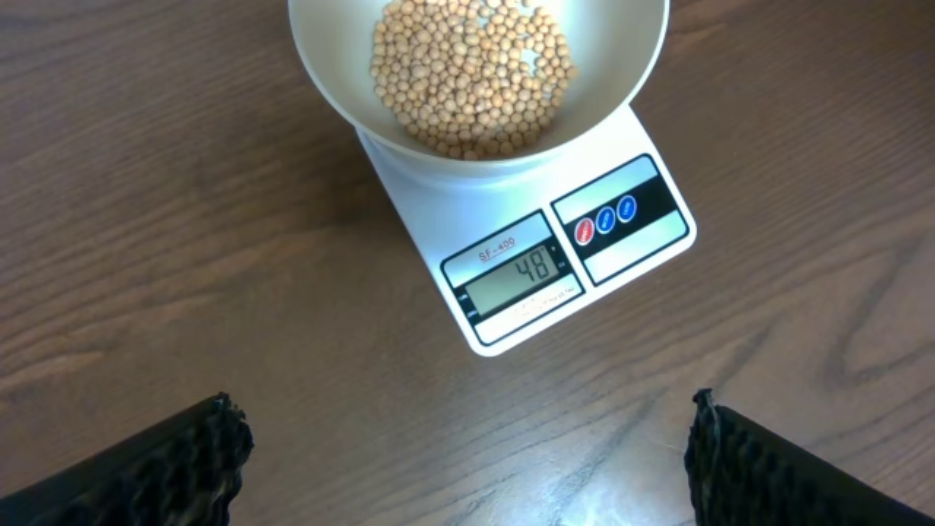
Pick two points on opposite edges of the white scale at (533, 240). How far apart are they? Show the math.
Physical span ≈ 15.0 cm
Edges: (419, 249), (643, 131)
Span in pixels = sqrt((643 - 419)^2 + (249 - 131)^2) = 253 px
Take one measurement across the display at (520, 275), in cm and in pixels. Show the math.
Physical span ≈ 5.1 cm
Edges: (473, 300), (552, 259)
Span in pixels = sqrt((552 - 473)^2 + (300 - 259)^2) = 89 px
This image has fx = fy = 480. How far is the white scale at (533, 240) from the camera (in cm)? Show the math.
Distance from the camera = focal length * physical span / span in pixels = 480 * 15.0 / 253 = 28.5 cm
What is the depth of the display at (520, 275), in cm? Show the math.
Distance from the camera = focal length * physical span / span in pixels = 480 * 5.1 / 89 = 27.5 cm
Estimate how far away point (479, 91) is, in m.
0.258
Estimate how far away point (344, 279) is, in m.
0.289
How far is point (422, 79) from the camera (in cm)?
25.9
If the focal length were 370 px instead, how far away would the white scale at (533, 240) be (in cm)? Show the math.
Distance from the camera = focal length * physical span / span in pixels = 370 * 15.0 / 253 = 21.9 cm
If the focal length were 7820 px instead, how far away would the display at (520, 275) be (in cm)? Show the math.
Distance from the camera = focal length * physical span / span in pixels = 7820 * 5.1 / 89 = 448.1 cm
